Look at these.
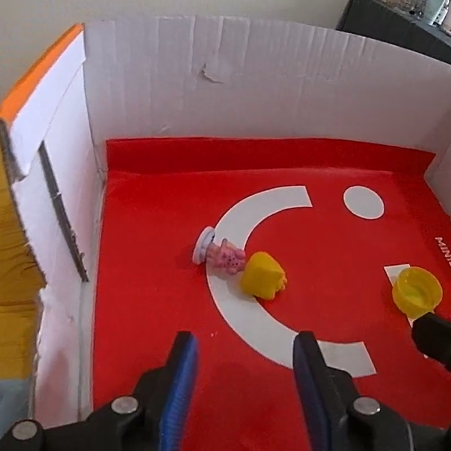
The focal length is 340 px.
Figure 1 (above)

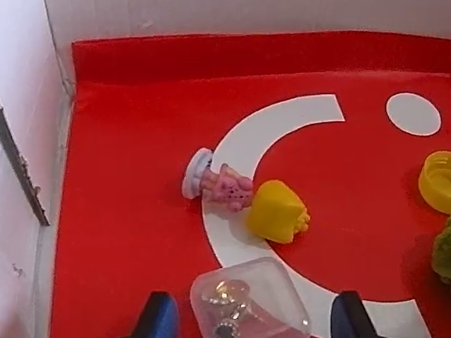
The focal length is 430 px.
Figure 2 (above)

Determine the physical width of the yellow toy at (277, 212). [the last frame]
22 mm

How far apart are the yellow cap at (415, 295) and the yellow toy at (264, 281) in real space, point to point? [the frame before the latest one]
93 mm

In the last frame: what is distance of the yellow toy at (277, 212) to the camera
159 mm

